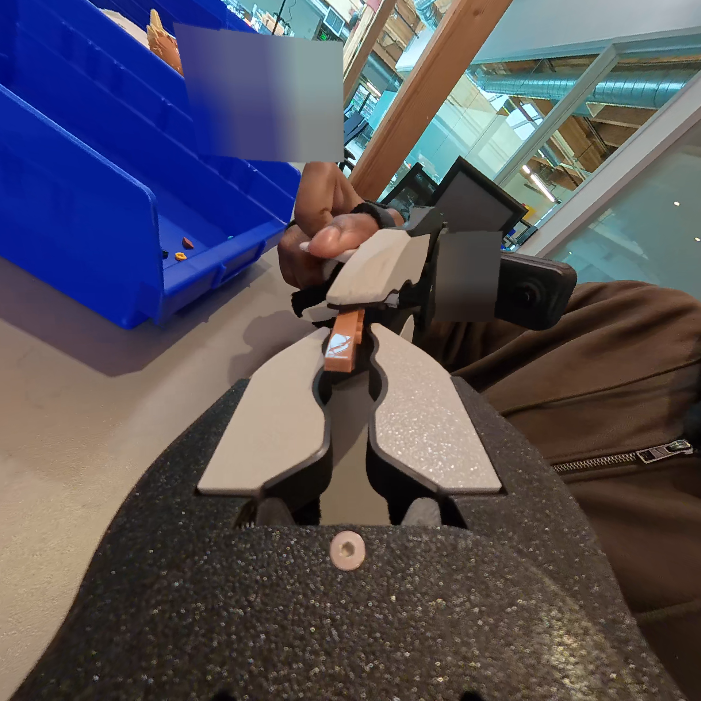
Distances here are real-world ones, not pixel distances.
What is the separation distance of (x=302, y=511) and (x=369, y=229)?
168mm

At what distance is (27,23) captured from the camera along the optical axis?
0.859 feet

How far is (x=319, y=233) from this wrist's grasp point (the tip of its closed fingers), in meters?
0.048

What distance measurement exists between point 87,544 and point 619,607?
172 mm

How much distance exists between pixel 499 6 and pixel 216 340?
1.882 metres

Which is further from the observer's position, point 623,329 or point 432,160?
point 432,160

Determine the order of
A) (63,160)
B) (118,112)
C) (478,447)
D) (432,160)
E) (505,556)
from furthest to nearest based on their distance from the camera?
(432,160) > (118,112) > (63,160) > (478,447) > (505,556)

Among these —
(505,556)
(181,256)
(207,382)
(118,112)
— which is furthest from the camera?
(118,112)

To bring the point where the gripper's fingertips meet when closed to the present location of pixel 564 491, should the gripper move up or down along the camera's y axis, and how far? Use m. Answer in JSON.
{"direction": "down", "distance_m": 0.040}

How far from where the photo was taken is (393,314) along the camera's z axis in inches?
7.02

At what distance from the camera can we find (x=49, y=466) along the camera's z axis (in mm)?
129

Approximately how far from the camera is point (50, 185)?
0.135 m

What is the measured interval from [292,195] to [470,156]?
162.04 inches

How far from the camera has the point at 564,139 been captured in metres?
3.877

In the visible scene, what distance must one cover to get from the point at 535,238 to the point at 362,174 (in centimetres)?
135.6

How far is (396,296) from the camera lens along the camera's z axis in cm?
19.6

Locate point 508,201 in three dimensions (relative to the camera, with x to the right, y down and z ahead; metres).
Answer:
(0.440, -0.416, 0.820)

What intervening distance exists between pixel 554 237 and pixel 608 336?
7.043 feet

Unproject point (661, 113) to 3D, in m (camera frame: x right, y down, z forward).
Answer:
(1.778, -1.354, 1.680)

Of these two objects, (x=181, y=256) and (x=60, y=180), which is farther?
(x=181, y=256)

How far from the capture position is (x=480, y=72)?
14.250 ft

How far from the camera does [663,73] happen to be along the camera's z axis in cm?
241.3

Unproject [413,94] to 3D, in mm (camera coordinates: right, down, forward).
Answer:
(296, -1207, 1388)

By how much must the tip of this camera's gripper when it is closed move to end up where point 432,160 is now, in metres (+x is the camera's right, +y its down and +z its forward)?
(1.096, -2.513, 3.768)

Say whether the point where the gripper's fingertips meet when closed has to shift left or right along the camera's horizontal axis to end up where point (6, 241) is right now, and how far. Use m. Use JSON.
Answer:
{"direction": "left", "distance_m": 0.190}

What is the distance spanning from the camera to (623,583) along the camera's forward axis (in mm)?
198

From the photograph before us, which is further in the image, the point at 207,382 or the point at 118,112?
the point at 118,112
